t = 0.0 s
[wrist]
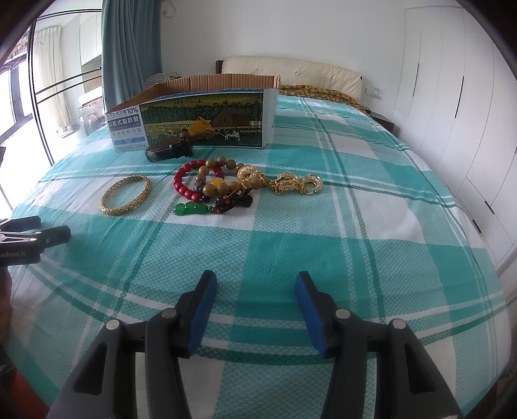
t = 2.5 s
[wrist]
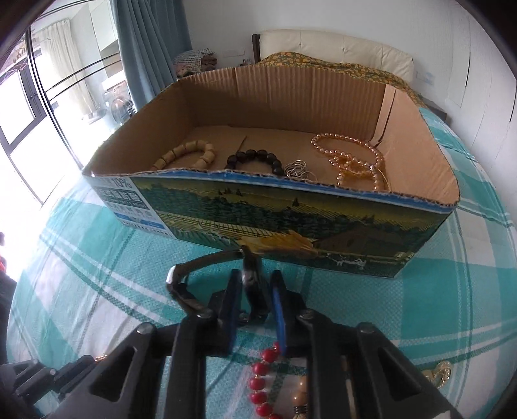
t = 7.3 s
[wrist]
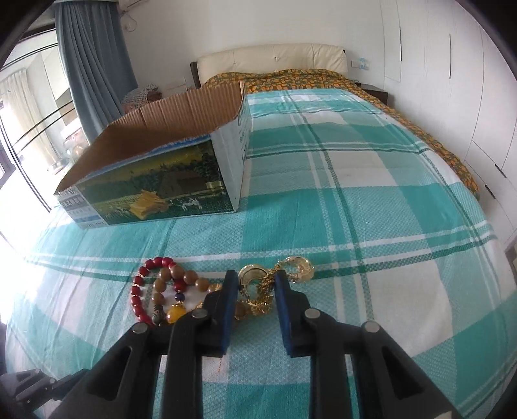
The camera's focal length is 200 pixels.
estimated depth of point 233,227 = 18.4 cm
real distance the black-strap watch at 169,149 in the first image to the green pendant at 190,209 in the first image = 10.9 cm
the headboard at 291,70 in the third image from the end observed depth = 172.1 cm
